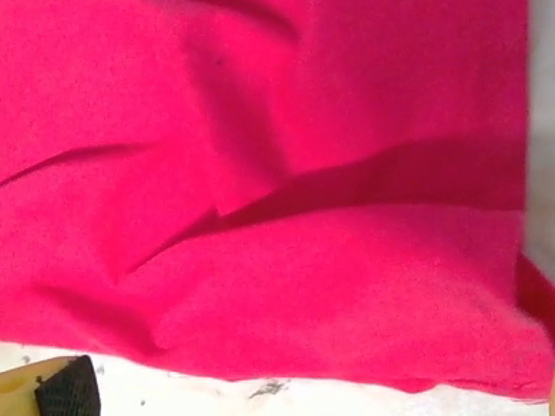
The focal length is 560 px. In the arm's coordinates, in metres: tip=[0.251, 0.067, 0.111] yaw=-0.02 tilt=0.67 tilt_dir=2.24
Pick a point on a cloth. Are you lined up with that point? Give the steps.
Cloth: at (214, 144)
Going straight down, the gripper lands at: (450, 301)
Offset right in the picture ≈ -0.088 m
Offset up in the picture ≈ 0.052 m
Picture right, in the arm's axes = (cos(yaw), sin(yaw)) = (cos(-0.02), sin(-0.02)) = (1.000, -0.020)
Picture up, in the arm's axes = (-sin(yaw), cos(yaw)) = (0.020, 1.000)
Move = offset right · picture right + offset up · picture up = -0.088 · (1.000, -0.020) + 0.052 · (0.020, 1.000) = (-0.087, 0.054) m
New position = tip + move = (0.251, 0.067) + (-0.087, 0.054) = (0.164, 0.121) m
Distance to move = √((-0.087)² + 0.054²) = 0.102 m
Lined up (within 0.02 m)? 0.102 ≥ 0.02, so no
